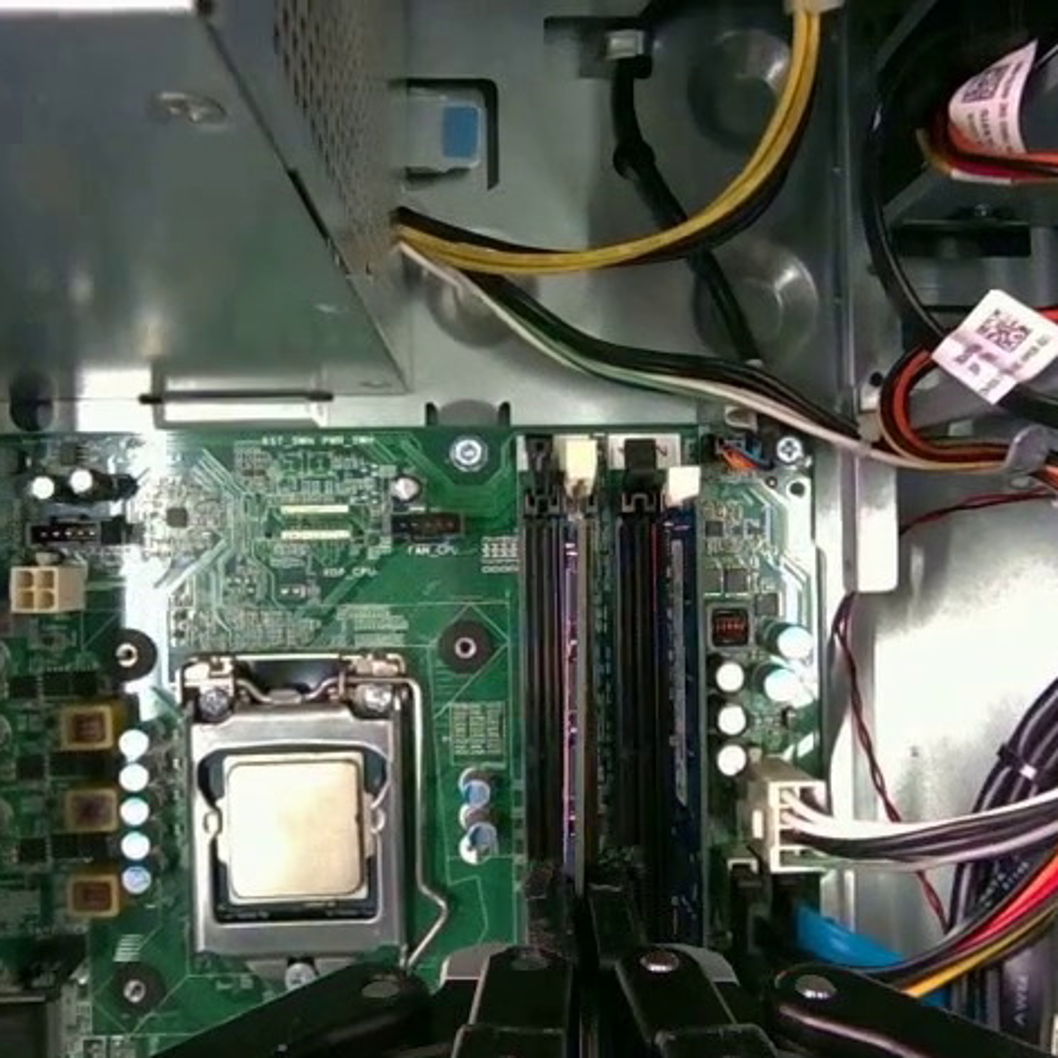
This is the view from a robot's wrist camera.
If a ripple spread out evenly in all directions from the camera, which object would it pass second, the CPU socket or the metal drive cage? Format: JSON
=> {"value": "the CPU socket"}
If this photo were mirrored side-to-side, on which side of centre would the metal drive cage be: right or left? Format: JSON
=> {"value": "right"}
